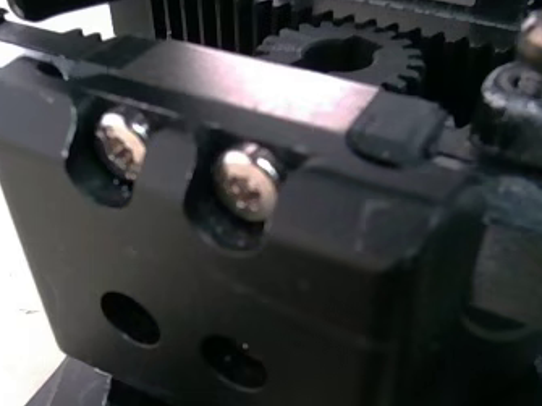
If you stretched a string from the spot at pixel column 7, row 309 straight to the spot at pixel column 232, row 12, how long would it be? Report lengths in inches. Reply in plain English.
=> I'd say 2.8 inches.
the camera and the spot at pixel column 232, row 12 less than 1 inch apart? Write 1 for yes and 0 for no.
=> 0
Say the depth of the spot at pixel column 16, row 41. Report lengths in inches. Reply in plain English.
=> It's roughly 2.6 inches from the lens.
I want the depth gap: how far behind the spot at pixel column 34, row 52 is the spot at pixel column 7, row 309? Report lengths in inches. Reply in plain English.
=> 2.0 inches.
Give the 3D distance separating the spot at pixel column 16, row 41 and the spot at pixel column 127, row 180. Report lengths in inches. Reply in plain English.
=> That's roughly 1.0 inches.
